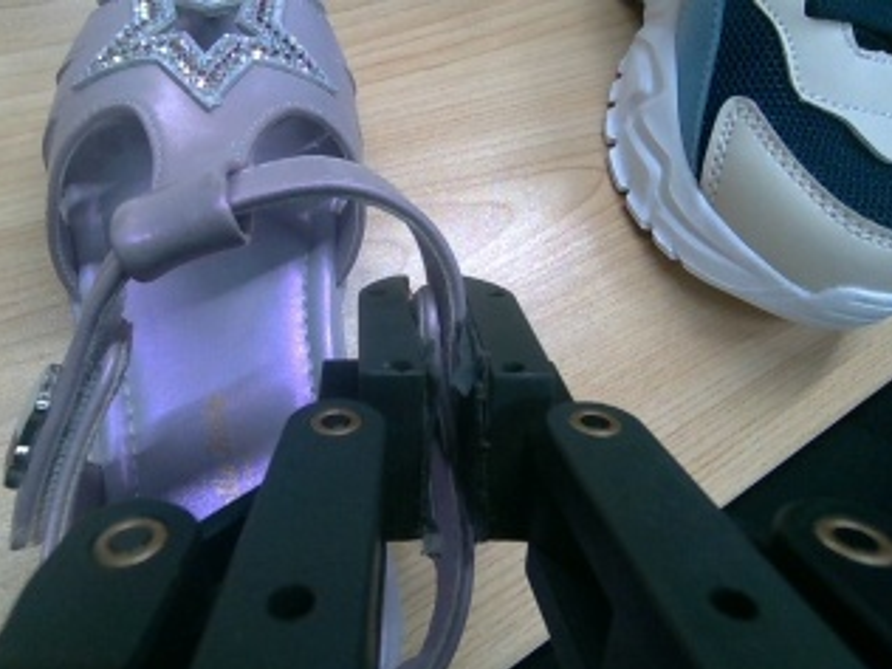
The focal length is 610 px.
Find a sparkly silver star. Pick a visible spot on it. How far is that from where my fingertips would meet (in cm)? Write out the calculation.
Where the fingertips would meet: at (418, 312), depth ≈ 10.8 cm
Sparkly silver star: at (207, 71), depth ≈ 11.0 cm
Ahead = object depth − fingertip depth = 11.0 − 10.8 = 0.2 cm
Right of the fingertips ≈ -3.8 cm
Down from the fingertips ≈ -4.3 cm
Straight-line distance = √(ahead² + right² + down²) = √(0.2² + (-3.8)² + (-4.3)²) = 5.7 cm
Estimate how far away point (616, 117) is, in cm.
19.8
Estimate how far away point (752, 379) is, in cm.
17.7
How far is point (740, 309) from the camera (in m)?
0.187
